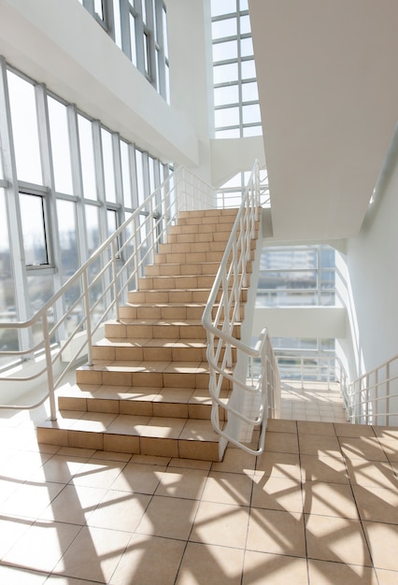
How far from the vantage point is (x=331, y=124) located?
11.9ft

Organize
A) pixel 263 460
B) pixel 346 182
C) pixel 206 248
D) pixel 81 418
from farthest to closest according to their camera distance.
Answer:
pixel 206 248 → pixel 346 182 → pixel 81 418 → pixel 263 460

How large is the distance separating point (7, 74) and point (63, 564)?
5093mm

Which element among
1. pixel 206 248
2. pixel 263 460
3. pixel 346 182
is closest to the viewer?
pixel 263 460

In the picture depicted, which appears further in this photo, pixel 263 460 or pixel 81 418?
pixel 81 418

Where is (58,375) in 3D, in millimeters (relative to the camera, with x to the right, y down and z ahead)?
(-1926, 1133, 5281)

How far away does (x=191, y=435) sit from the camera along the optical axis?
2688mm

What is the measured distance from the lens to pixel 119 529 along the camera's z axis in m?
2.01

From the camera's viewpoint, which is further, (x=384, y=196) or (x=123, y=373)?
(x=384, y=196)

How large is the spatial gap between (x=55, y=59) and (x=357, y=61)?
3.28 metres

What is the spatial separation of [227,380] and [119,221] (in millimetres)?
4941

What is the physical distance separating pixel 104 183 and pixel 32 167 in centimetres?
173

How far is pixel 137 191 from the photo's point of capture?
8.23m

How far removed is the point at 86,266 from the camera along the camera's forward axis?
353 centimetres

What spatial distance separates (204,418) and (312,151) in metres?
2.92

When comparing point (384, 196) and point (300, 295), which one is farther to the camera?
point (300, 295)

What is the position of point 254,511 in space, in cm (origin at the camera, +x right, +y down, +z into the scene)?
(30, 119, 210)

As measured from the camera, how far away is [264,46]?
286 cm

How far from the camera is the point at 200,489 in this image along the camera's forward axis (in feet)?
7.57

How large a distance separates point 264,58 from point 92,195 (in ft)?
13.8

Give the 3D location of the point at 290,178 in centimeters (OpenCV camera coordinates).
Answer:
(109, -137, 461)

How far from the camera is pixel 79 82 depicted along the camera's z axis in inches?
195

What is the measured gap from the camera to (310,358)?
457 inches
